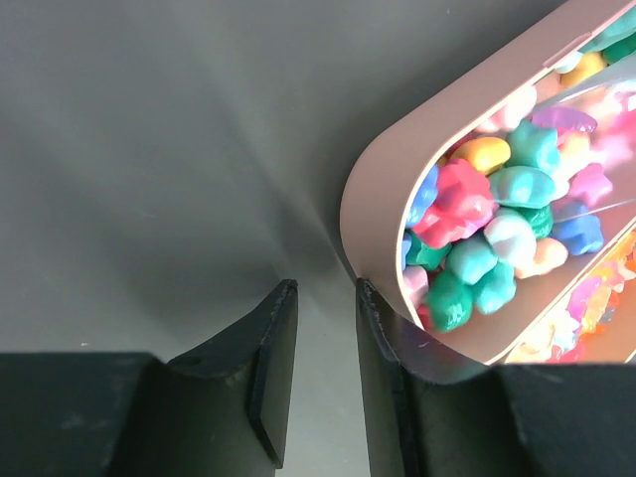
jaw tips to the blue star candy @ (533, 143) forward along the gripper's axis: 4.0 centimeters
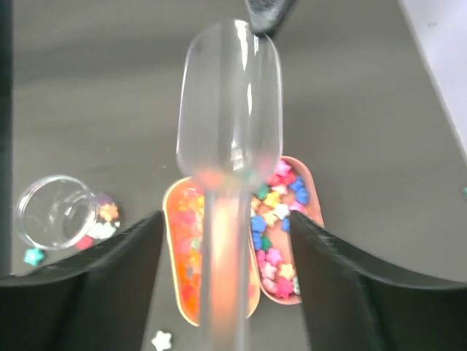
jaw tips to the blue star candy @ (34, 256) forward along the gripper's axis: 8.8 centimeters
